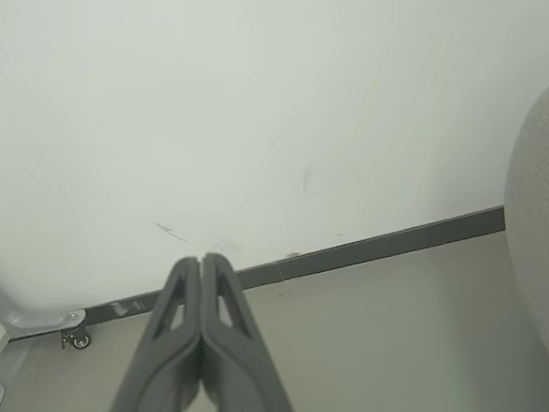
**Question:** How much distance separates the camera from the surface at <129, 97> in cm?
**Answer:** Around 65 centimeters.

**Question:** Compute the depth of the surface at <438, 132> in camera coordinates. In cm, please.
**Answer:** 67 centimeters.

**Question:** What distance separates the surface at <515, 217> from the camera in cm?
**Answer:** It's 46 centimeters away.

**Question:** depth of the surface at <145, 239>
In cm, please.
**Answer:** Maybe 79 centimeters.

